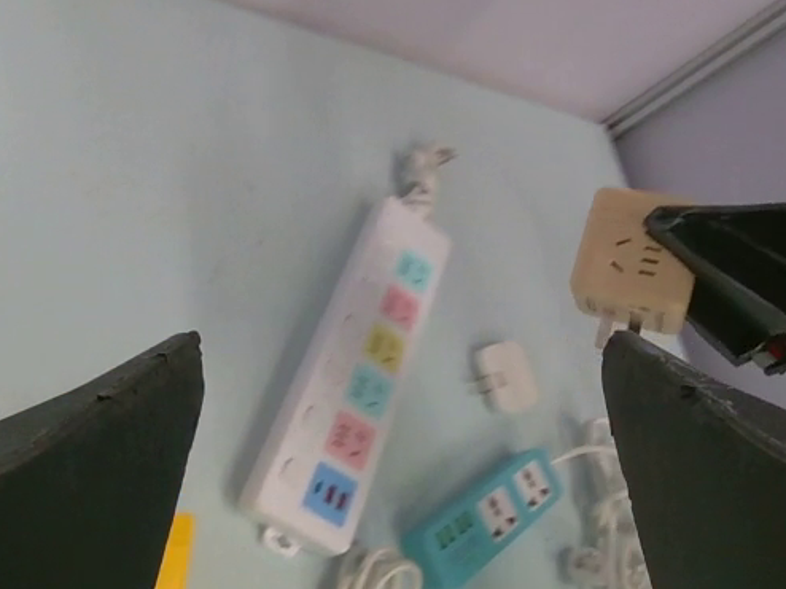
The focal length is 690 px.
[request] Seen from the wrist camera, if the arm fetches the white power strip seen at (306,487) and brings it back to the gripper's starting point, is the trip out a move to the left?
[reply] Yes
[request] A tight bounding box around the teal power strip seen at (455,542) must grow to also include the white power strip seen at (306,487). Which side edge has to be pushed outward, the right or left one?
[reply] Left
